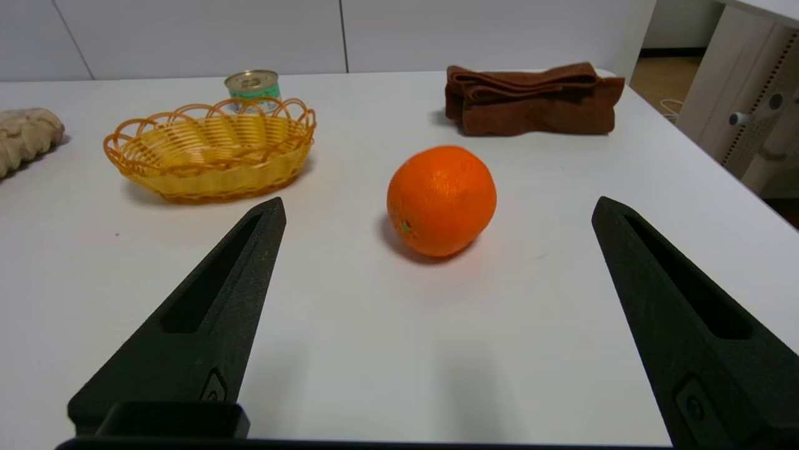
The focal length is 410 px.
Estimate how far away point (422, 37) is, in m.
0.594
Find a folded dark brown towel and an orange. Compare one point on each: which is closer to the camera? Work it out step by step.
Folded dark brown towel: pixel (532, 98), depth ≈ 42.3 cm
Orange: pixel (442, 199), depth ≈ 25.5 cm
Comparison: 25.5 < 42.3
Closer to the camera: orange
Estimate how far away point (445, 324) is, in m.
0.253
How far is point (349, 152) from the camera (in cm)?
42.9
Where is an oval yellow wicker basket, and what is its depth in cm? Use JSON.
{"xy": [210, 181], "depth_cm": 34.1}
